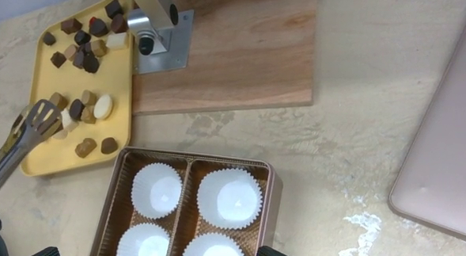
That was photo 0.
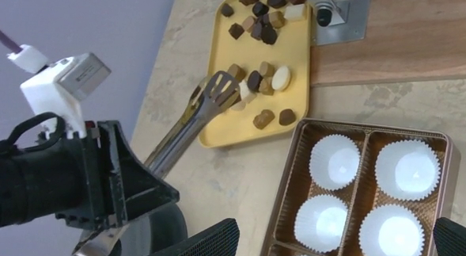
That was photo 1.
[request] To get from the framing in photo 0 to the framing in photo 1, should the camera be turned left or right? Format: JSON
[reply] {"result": "left"}
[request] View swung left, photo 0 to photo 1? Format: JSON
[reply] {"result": "yes"}
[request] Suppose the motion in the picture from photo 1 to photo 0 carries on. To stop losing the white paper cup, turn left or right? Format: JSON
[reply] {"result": "left"}
